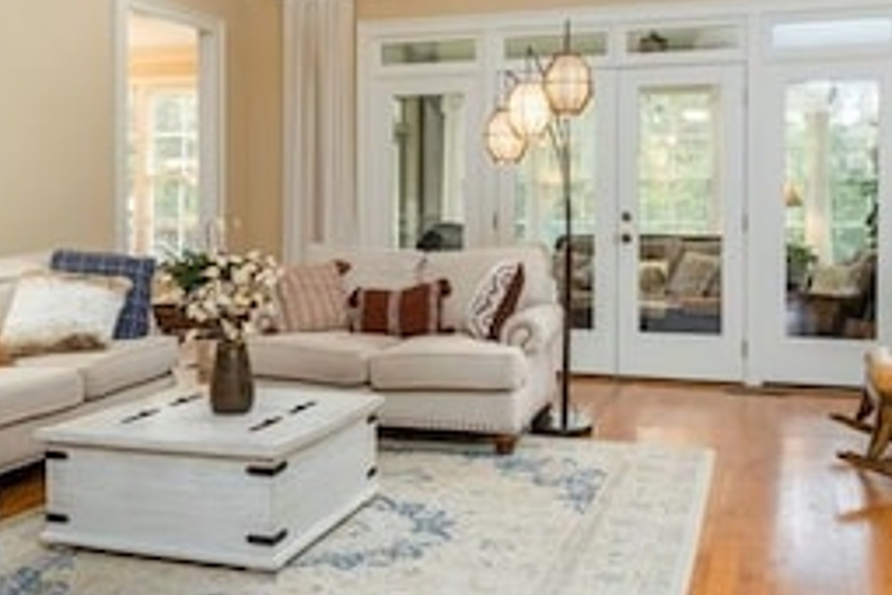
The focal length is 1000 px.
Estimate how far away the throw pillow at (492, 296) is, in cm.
462.9
